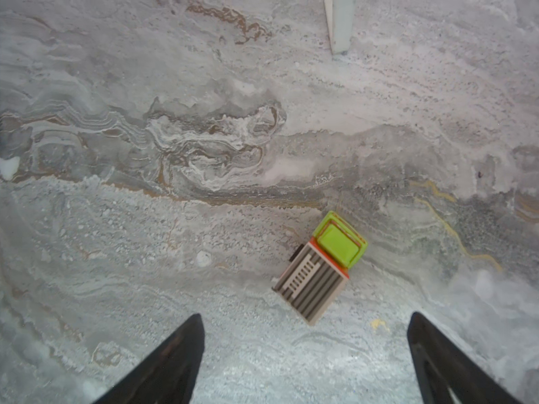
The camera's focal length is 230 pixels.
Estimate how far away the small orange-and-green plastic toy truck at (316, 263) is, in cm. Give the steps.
Physical size ≈ 2.8 cm
Opposite edges: (297, 248), (344, 286)
Size in the image = sqrt((344 - 297)^2 + (286 - 248)^2) = 60 px
Distance from the camera = focal length * physical size / size in the image = 230 * 2.8 / 60 = 10.7 cm
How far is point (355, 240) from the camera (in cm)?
12.5
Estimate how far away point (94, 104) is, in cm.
17.5
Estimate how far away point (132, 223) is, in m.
0.164
